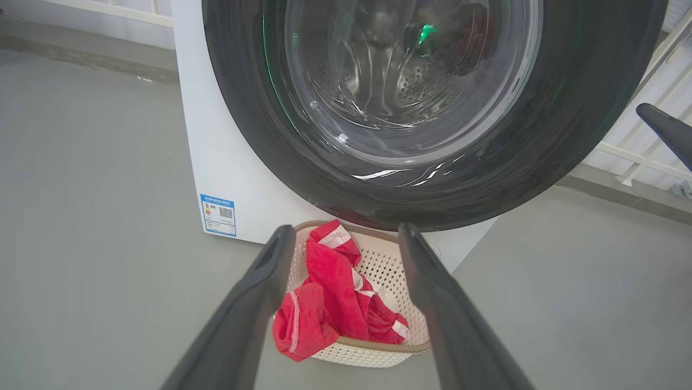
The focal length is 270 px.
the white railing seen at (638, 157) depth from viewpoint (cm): 128.6
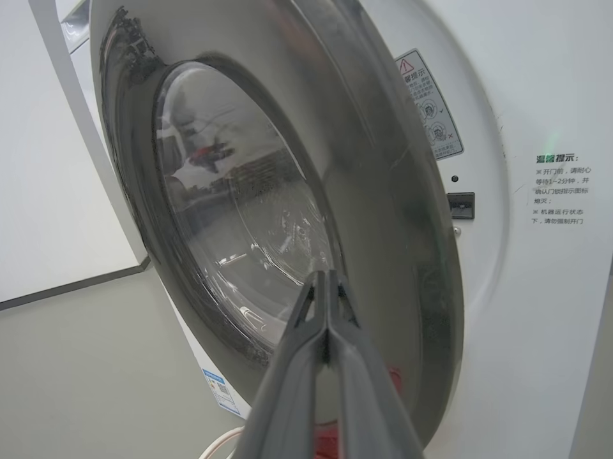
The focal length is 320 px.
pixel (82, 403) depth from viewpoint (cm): 84.1
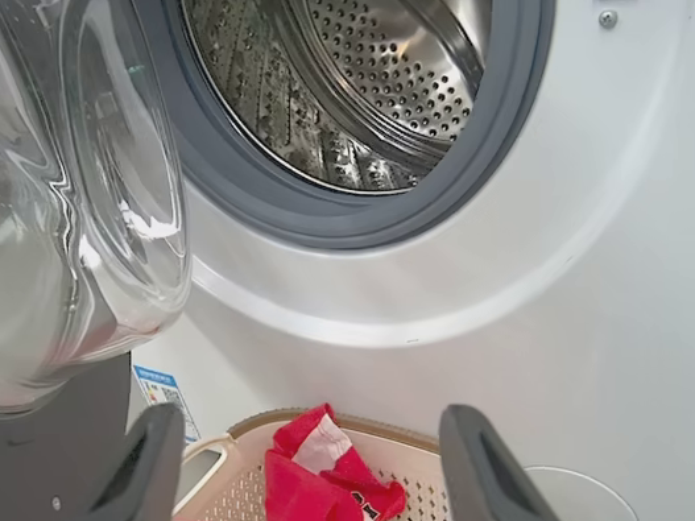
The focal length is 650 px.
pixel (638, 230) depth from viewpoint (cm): 39.3
